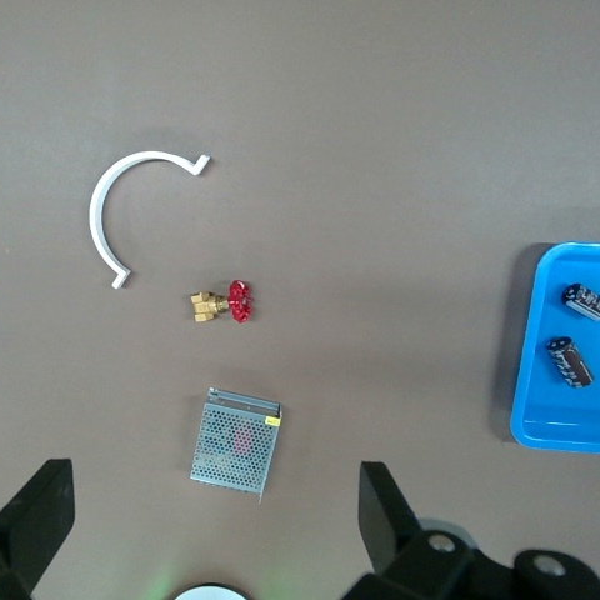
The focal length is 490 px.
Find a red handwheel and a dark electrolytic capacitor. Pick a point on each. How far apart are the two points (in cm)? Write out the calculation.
Red handwheel: pixel (240, 300), depth ≈ 58.5 cm
Dark electrolytic capacitor: pixel (563, 350), depth ≈ 59.0 cm
Offset across the image ≈ 40.1 cm
Depth offset = 59.0 - 58.5 = 0.5 cm
Straight-line distance = sqrt(offset across the image^2 + depth offset^2) = sqrt(40.1^2 + 0.5^2) = 40.1 cm
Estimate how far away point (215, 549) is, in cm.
69.5
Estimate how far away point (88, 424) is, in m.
0.667
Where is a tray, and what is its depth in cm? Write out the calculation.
Location: (596, 418)
Edge pixels: (576, 243), (576, 450)
Apparent size = 450 - 243 = 207 px
Physical size ≈ 26.5 cm
Distance = focal length * physical size / apparent size = 490 * 26.5 / 207 = 62.7 cm
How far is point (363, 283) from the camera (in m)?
0.615
